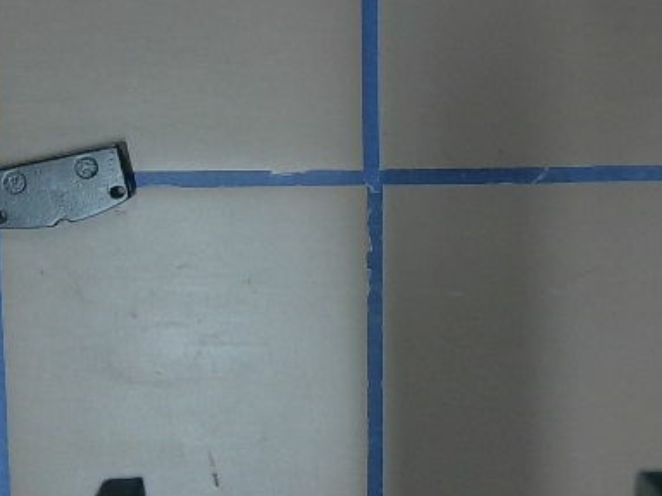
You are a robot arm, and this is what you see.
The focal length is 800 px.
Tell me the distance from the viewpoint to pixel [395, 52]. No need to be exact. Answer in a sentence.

The range from the camera to pixel [395, 52] is 19 inches.

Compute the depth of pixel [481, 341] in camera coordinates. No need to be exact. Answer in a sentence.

Seen from the camera, pixel [481, 341] lies at a depth of 20 inches.

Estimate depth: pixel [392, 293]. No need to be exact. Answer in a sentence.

The estimated depth of pixel [392, 293] from the camera is 20 inches.

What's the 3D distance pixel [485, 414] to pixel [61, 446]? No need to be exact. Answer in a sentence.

The segment joining pixel [485, 414] and pixel [61, 446] has a length of 11 inches.

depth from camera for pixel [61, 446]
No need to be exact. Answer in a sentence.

The distance between the lens and pixel [61, 446] is 20 inches.

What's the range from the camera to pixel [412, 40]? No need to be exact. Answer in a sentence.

The photo places pixel [412, 40] at a depth of 19 inches.

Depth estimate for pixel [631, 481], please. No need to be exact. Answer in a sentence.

Measured from the camera, pixel [631, 481] is 21 inches away.

